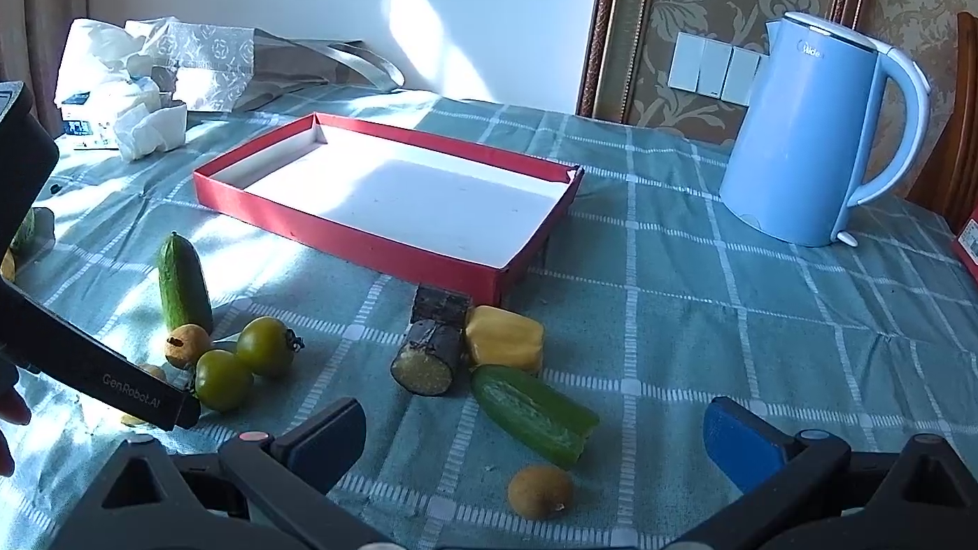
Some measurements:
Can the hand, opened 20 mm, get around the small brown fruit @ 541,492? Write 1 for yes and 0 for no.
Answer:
0
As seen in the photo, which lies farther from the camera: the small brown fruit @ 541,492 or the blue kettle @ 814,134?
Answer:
The blue kettle sits farther back.
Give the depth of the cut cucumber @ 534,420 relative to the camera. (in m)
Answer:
Depth: 0.257 m.
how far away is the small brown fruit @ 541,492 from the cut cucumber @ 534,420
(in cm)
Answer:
About 4.0 cm apart.
